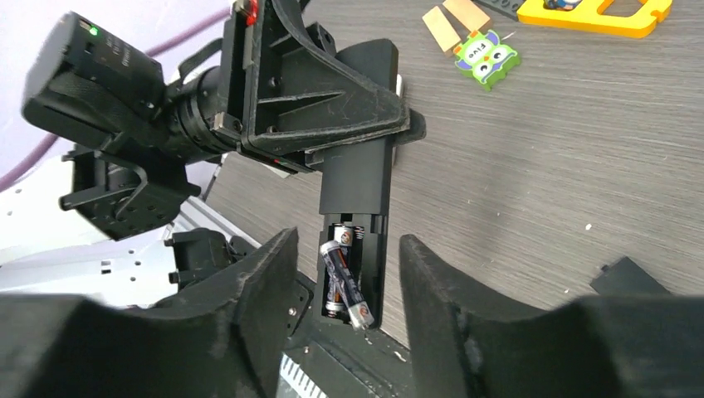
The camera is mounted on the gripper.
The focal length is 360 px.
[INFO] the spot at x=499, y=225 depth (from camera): 37 centimetres
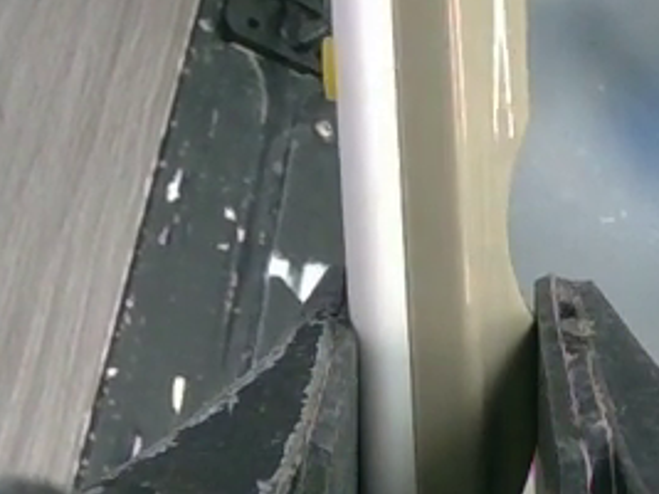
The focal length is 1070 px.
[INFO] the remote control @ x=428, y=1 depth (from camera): 11 centimetres
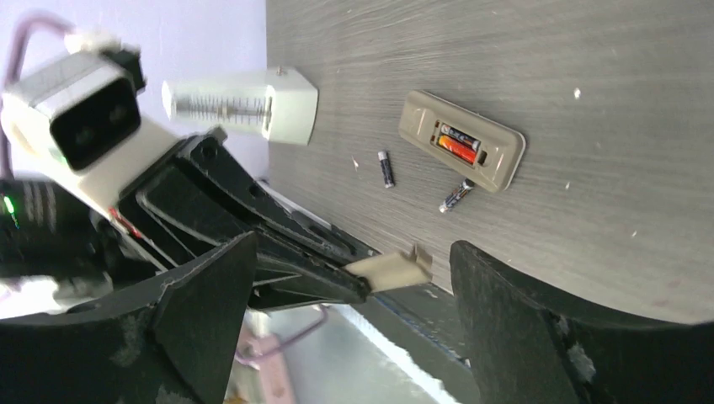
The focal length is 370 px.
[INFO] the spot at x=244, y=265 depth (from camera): 13 centimetres
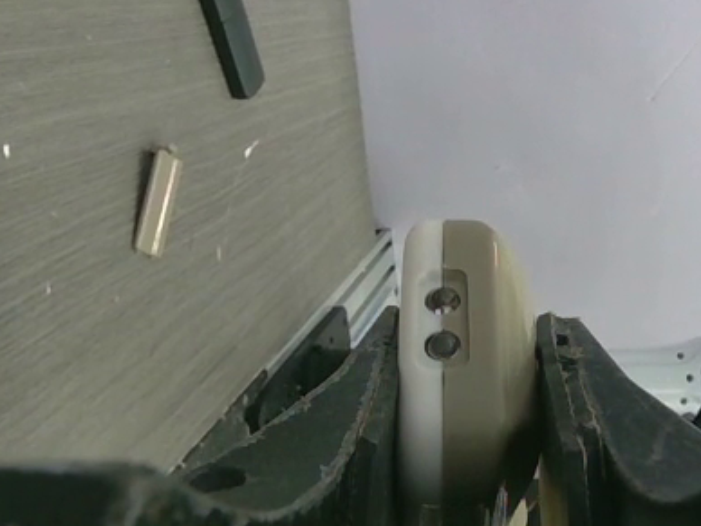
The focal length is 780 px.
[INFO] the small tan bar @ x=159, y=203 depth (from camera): 45 centimetres
